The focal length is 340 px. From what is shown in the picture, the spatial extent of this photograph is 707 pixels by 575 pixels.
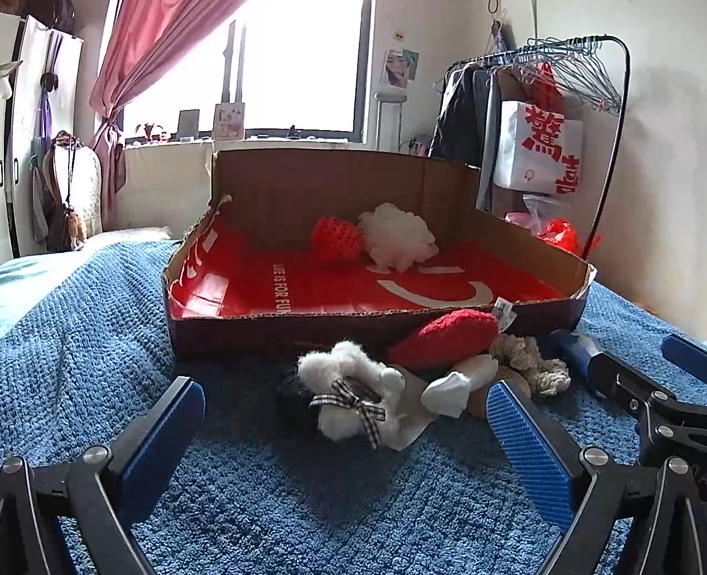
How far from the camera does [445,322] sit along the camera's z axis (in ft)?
0.698

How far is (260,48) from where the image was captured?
5.520 ft

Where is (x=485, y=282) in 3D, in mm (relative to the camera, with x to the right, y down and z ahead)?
(164, -6, 407)

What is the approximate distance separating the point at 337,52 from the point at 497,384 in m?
2.249

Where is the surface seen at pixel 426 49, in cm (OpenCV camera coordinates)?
(46.6, -147.4, 173.8)

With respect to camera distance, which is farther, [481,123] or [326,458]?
[481,123]

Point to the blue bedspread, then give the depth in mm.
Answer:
[291, 530], 115 mm

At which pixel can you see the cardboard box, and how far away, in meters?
[388, 318], 0.223 meters

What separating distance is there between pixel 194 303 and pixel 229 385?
0.263 ft

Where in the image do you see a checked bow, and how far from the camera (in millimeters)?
(352,399), 160 millimeters

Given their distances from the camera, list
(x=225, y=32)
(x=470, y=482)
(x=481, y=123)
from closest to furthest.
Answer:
(x=470, y=482)
(x=481, y=123)
(x=225, y=32)

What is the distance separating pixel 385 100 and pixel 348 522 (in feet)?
6.809

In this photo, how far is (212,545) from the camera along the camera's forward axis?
0.102 m

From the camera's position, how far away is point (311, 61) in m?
1.780

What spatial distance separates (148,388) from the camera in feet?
0.594

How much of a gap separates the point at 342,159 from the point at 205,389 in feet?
1.119

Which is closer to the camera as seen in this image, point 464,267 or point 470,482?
point 470,482

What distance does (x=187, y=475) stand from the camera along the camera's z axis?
0.131 metres

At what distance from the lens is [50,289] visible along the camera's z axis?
0.299 m

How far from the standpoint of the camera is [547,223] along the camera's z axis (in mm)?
1026
